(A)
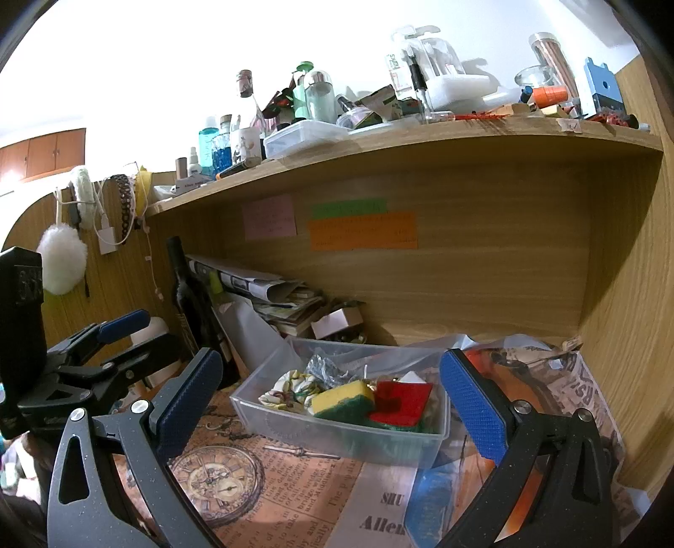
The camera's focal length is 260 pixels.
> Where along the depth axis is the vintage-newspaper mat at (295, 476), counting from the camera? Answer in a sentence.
The distance between the lens and the vintage-newspaper mat at (295, 476) is 24.0 centimeters.
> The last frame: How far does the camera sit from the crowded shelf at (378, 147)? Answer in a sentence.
The z-distance from the camera to the crowded shelf at (378, 147) is 19.1 centimeters.
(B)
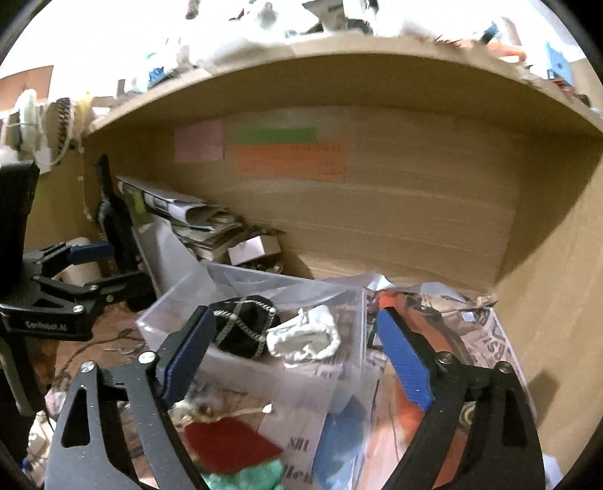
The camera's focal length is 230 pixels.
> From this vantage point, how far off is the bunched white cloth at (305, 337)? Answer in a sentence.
The distance from the camera to the bunched white cloth at (305, 337) is 26.5 centimeters.
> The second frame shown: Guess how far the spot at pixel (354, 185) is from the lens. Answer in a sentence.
The distance from the camera to the spot at pixel (354, 185) is 35.8 centimeters.
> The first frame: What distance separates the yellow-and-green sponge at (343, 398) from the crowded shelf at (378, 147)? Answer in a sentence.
The estimated distance from the crowded shelf at (378, 147) to the yellow-and-green sponge at (343, 398) is 24.0 centimeters.
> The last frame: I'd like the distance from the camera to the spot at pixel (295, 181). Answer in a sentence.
In camera coordinates, the spot at pixel (295, 181) has a depth of 39.2 centimeters.
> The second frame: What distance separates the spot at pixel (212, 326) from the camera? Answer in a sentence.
Along the camera's viewing axis, the spot at pixel (212, 326) is 10.6 centimeters out.
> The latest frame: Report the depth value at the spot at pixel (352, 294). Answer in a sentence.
The spot at pixel (352, 294) is at a depth of 31.7 centimeters.
